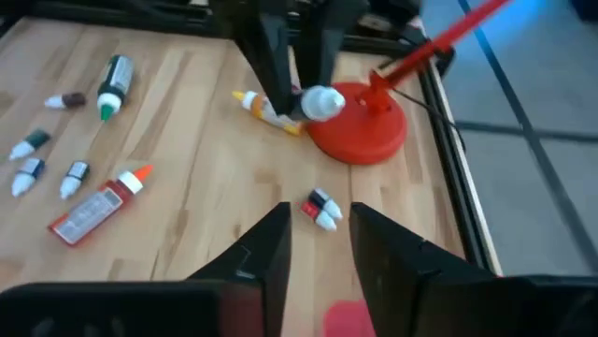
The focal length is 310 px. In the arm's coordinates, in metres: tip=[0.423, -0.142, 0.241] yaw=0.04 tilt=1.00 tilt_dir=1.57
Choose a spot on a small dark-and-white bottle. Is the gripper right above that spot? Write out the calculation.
Small dark-and-white bottle: pixel (322, 200)
Spot straight below the gripper: (292, 330)
Error right in the picture ≈ 0.035 m
Error up in the picture ≈ 0.140 m
Picture right, in the arm's axes = (cos(yaw), sin(yaw)) = (cos(0.04), sin(0.04)) = (0.999, 0.040)
Picture up, in the arm's axes = (-sin(yaw), cos(yaw)) = (-0.040, 0.999)
Move = error right × picture right + error up × picture up = 0.035 × (0.999, 0.040) + 0.140 × (-0.040, 0.999) = (0.029, 0.141) m
Target = tip + move = (0.423, -0.142) + (0.029, 0.141) = (0.452, -0.001) m
Length of the move = √(0.029² + 0.141²) = 0.144 m
Lined up (within 0.02 m)? 0.144 ≥ 0.02, so no
